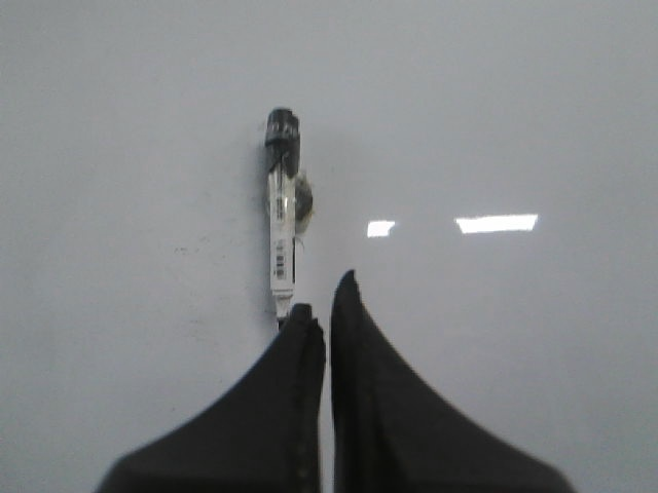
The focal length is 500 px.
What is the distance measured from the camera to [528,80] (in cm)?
33.6

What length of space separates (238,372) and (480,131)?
0.719 feet

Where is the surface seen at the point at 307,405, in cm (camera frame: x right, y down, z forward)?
(-0.4, 3.2, 8.8)

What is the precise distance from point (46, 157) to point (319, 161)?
17.8cm

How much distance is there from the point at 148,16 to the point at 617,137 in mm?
320

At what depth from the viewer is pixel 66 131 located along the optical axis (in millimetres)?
333

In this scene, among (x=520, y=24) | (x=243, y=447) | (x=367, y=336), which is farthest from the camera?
(x=520, y=24)

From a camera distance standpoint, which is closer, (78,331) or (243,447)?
(243,447)

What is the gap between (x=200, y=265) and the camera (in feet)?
1.058

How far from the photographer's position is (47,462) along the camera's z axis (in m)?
0.306

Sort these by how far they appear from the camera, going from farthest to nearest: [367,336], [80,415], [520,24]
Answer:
[520,24], [80,415], [367,336]

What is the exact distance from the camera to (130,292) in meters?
0.320

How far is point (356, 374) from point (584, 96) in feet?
1.029

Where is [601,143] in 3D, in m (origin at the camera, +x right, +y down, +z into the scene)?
(0.177, -0.052, 0.330)

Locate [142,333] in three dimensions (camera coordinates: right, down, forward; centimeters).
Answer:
(-11.7, 6.9, 31.7)

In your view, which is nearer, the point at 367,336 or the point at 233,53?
the point at 367,336

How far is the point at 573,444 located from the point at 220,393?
216 millimetres

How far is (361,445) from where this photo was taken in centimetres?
7.7

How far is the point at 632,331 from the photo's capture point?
0.314m

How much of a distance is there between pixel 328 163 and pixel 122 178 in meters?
0.134

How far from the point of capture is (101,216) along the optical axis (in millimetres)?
326

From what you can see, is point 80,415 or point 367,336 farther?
point 80,415

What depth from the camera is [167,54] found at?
34.0 cm
